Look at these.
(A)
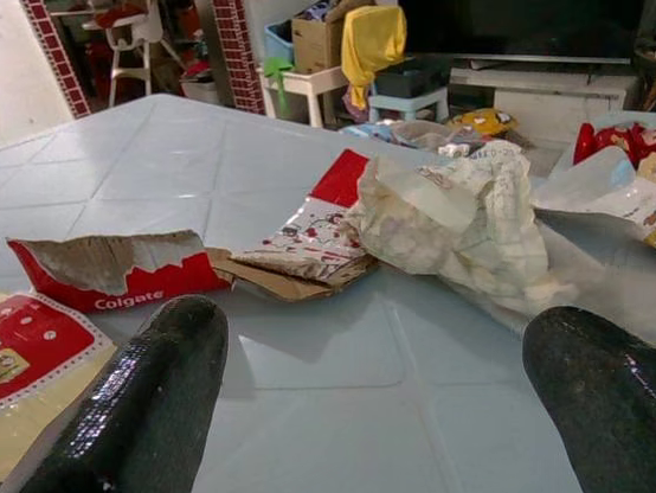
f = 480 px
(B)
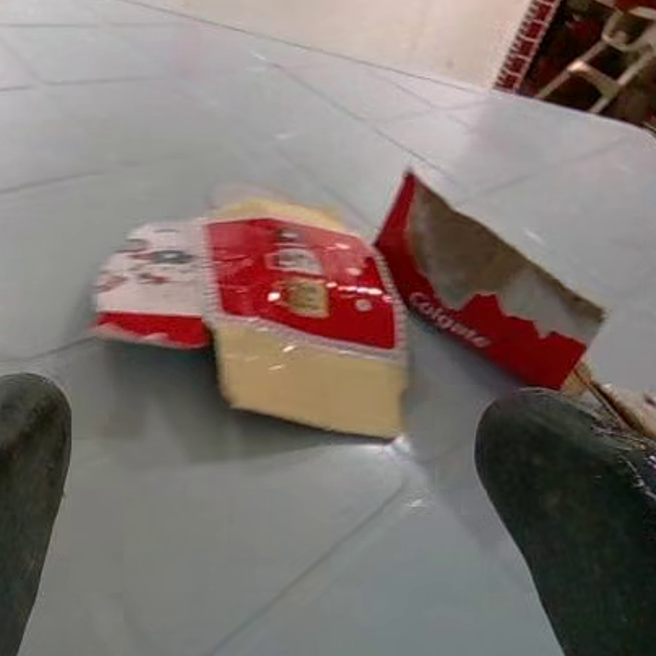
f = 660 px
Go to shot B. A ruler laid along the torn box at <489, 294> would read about 0.100 m.
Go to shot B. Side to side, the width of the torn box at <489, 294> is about 0.042 m.
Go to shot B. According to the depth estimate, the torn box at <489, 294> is 0.254 m from the camera.
